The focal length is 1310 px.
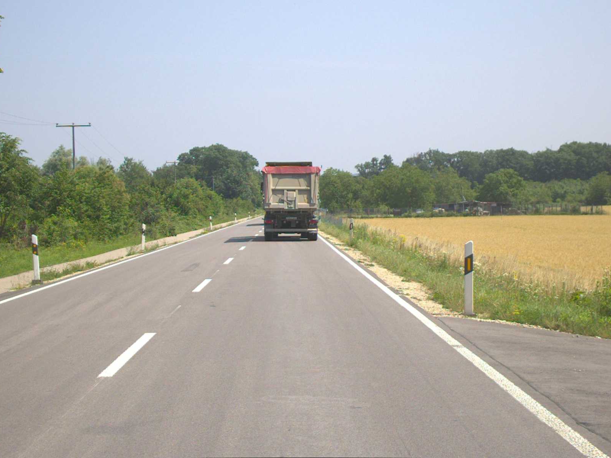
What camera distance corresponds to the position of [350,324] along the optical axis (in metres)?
17.0

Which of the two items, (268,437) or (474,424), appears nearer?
(268,437)

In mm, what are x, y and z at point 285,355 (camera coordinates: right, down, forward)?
(-206, 1286, 13334)

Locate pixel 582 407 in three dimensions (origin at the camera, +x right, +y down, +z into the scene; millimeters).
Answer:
(2098, 1343, 9918)

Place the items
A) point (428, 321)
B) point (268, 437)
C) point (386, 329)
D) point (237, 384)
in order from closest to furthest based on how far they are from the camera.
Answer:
point (268, 437) < point (237, 384) < point (386, 329) < point (428, 321)

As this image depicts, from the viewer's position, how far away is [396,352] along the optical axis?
13.6 metres

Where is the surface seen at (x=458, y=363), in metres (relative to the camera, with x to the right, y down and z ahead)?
(1.48, 1.29, 12.71)

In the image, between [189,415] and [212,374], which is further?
[212,374]

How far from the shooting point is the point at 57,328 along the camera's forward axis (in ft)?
55.6

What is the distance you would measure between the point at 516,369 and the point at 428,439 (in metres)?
3.80

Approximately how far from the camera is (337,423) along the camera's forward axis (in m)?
9.23

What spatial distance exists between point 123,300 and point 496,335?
324 inches

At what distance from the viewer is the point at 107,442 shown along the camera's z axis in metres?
8.44

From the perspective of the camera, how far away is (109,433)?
8.78 metres

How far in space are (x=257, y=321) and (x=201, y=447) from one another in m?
9.05

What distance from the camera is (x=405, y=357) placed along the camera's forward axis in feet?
43.4

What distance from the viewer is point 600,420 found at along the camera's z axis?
31.0 ft

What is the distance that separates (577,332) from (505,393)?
6514mm

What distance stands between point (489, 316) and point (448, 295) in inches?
131

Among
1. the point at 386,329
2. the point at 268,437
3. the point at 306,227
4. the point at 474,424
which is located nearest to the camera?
the point at 268,437

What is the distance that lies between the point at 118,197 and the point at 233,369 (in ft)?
198

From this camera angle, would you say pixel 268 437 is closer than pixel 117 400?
Yes

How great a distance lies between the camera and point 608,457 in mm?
8041
